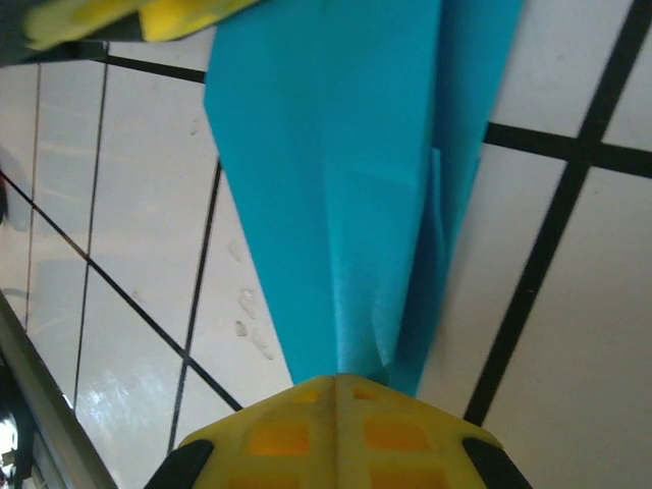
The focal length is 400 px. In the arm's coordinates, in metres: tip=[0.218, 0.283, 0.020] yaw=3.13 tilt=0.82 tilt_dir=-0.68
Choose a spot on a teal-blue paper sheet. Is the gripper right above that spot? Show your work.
Teal-blue paper sheet: at (349, 107)
Where the gripper would land: (360, 385)
Gap right in the picture ≈ 0.005 m, after correcting for the viewing angle (in raw pixels, the point is left of the landing spot)
Gap up in the picture ≈ 0.066 m
Picture right, in the arm's axes = (cos(yaw), sin(yaw)) = (cos(3.13), sin(3.13)) = (-1.000, 0.012)
Picture up, in the arm's axes = (-sin(yaw), cos(yaw)) = (-0.012, -1.000)
Move = gap right × picture right + gap up × picture up = 0.005 × (-1.000, 0.012) + 0.066 × (-0.012, -1.000) = (-0.006, -0.066) m
New position = tip + move = (0.218, 0.283) + (-0.006, -0.066) = (0.212, 0.217) m
Distance to move = √((-0.006)² + (-0.066)²) = 0.066 m
Lined up (within 0.02 m)? 0.066 ≥ 0.02, so no
